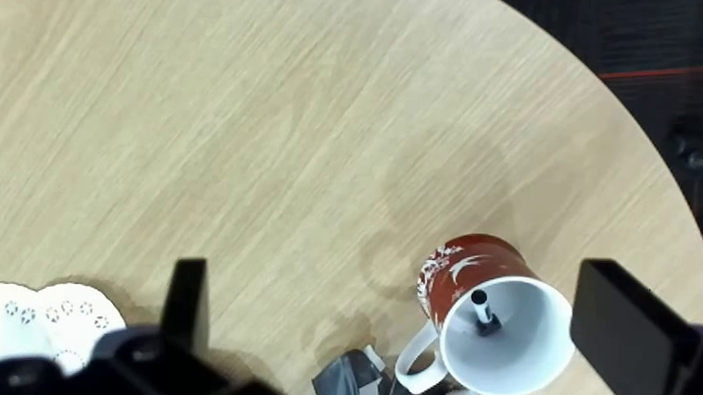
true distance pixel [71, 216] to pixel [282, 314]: 18.9 cm
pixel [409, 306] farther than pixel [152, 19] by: 7.7 cm
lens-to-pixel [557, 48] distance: 52.9 cm
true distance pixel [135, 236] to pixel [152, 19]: 17.0 cm
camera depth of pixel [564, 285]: 57.5 cm
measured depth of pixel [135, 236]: 52.9 cm
